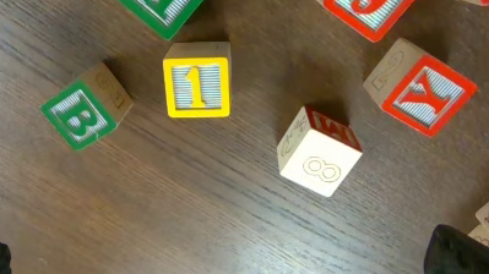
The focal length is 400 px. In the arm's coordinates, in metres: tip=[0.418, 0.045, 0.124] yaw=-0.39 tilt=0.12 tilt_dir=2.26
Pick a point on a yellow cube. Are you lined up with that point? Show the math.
Yellow cube: pixel (197, 61)
Where the gripper would land: (227, 103)
Offset right in the image ≈ -0.014 m
Offset up in the image ≈ 0.020 m
Image right, in the arm's axes = (cos(yaw), sin(yaw)) = (cos(-0.39), sin(-0.39)) = (0.925, -0.380)
Image up, in the arm's axes = (-sin(yaw), cos(yaw)) = (0.380, 0.925)
Move = offset right · image right + offset up · image up = -0.014 · (0.925, -0.380) + 0.020 · (0.380, 0.925) = (-0.005, 0.024) m
New position = tip + move = (0.418, 0.045) + (-0.005, 0.024) = (0.413, 0.069) m
Length of the move = √((-0.005)² + 0.024²) = 0.025 m
Lined up (within 0.02 m)? 0.025 ≥ 0.02, so no
